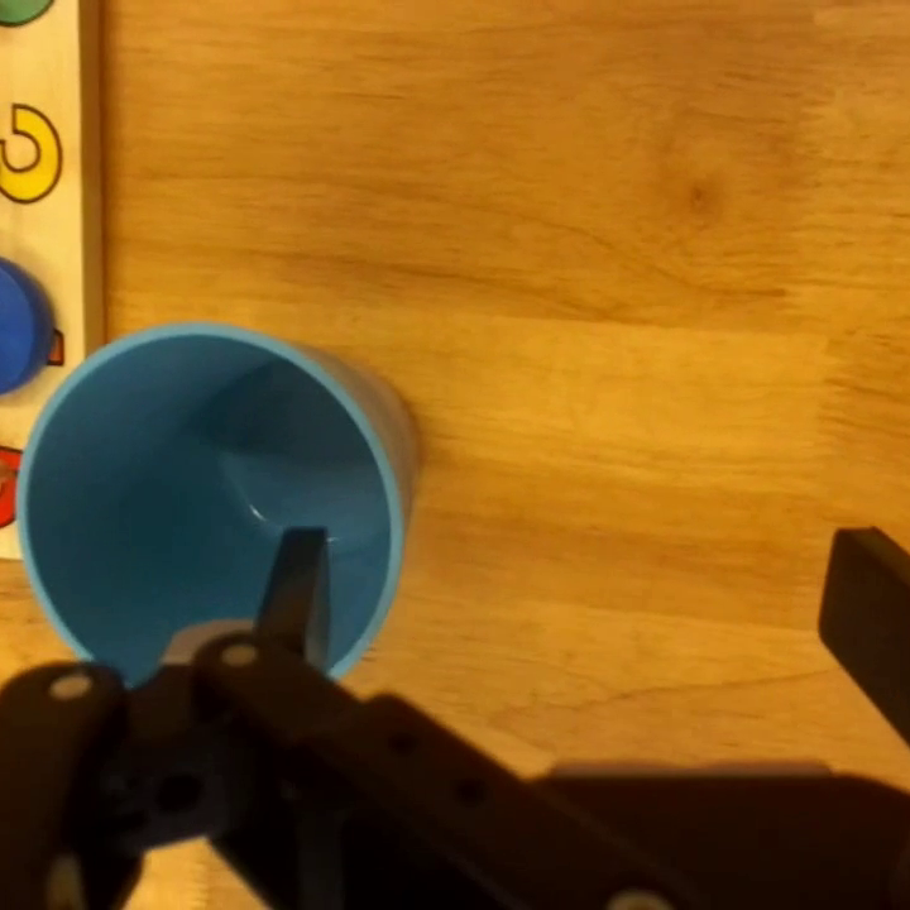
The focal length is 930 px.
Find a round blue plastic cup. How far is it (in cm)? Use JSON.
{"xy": [220, 440], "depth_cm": 25.4}
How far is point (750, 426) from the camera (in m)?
0.238
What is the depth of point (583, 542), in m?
0.251
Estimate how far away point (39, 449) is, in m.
0.180
